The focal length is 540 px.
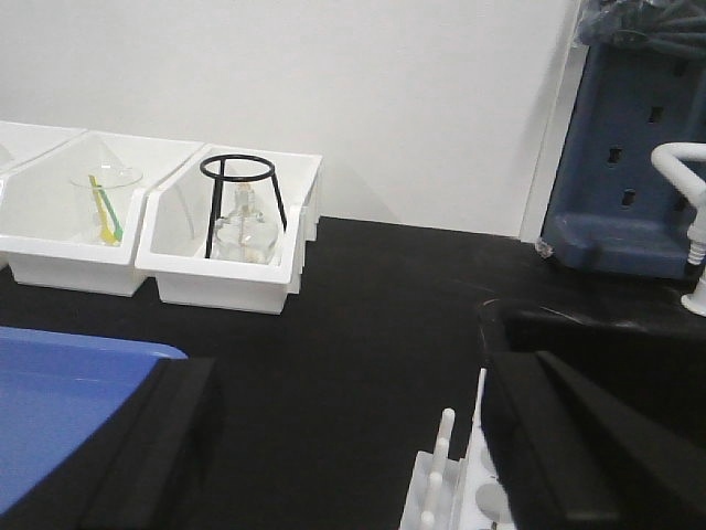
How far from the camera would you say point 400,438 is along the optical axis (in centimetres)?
42.9

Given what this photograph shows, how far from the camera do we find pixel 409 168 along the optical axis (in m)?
0.755

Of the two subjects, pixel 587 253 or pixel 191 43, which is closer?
pixel 587 253

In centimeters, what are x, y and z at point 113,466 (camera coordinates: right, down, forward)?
(-3.5, 3.2, 8.1)

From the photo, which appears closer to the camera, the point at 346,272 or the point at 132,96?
the point at 346,272

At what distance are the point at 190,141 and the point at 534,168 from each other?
17.94 inches

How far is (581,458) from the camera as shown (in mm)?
82

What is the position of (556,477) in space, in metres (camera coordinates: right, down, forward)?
(0.029, 0.032, 0.078)

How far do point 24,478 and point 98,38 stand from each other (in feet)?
1.850

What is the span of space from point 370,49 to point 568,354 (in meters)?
0.431

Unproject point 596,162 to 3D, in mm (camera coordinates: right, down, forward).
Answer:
(310, -110, 697)

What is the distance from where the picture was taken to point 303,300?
0.592 m

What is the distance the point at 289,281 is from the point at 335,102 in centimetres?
30.7

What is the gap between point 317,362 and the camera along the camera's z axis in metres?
0.503

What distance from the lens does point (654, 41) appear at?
0.579 m

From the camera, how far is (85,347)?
451 mm

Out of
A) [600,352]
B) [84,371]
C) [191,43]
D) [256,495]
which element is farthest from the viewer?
[191,43]

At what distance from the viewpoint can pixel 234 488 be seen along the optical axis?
38.0cm

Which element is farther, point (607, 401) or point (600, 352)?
point (600, 352)

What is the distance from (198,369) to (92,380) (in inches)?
15.90

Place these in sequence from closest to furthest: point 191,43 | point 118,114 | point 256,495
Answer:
point 256,495, point 191,43, point 118,114

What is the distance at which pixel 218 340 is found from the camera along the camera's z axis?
52.1 centimetres

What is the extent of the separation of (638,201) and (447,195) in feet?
0.795
